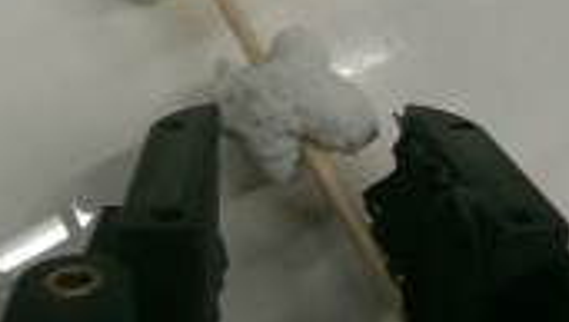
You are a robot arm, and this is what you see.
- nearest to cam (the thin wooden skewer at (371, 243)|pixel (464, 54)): thin wooden skewer at (371, 243)
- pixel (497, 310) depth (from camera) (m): 0.070
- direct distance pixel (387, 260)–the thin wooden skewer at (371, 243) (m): 0.004
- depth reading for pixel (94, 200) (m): 0.112
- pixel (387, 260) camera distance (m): 0.092
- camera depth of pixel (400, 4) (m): 0.138
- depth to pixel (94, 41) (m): 0.125
